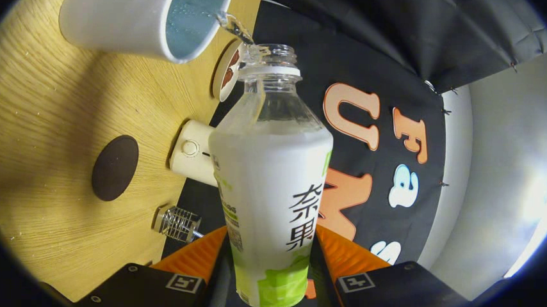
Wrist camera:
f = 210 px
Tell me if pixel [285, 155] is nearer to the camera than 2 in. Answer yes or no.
no

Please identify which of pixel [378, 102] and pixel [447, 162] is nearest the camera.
pixel [378, 102]

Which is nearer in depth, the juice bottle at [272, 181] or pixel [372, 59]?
the juice bottle at [272, 181]

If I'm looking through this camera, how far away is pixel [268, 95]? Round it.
3 in

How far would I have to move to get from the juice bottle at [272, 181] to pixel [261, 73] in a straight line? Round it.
2 in

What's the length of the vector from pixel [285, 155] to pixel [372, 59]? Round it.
42 in

